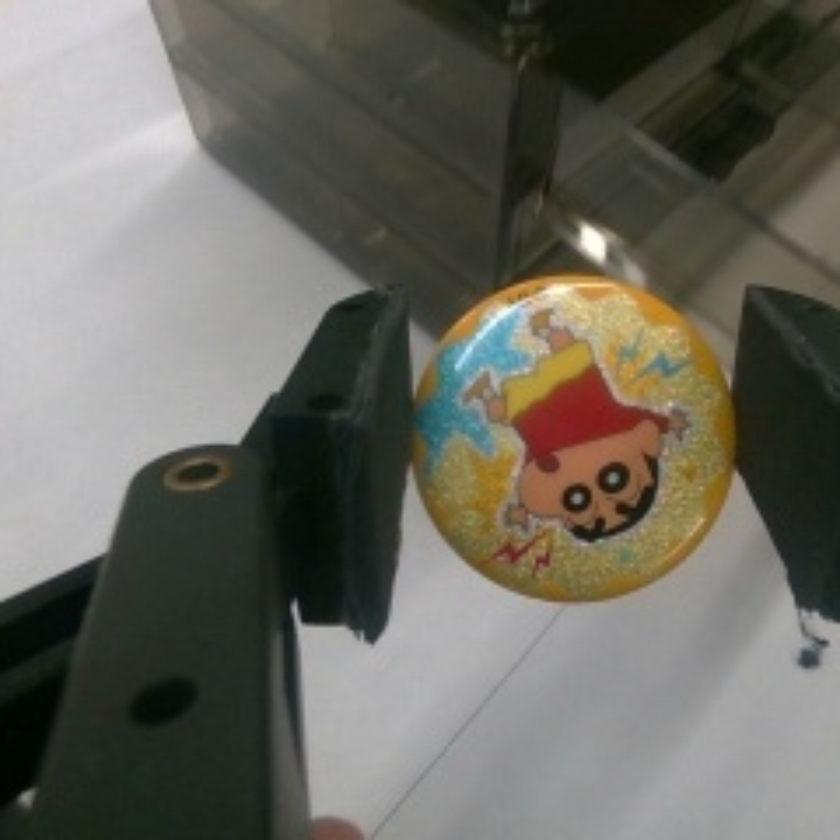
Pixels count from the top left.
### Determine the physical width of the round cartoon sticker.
about 40 millimetres

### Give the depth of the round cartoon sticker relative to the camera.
about 91 millimetres

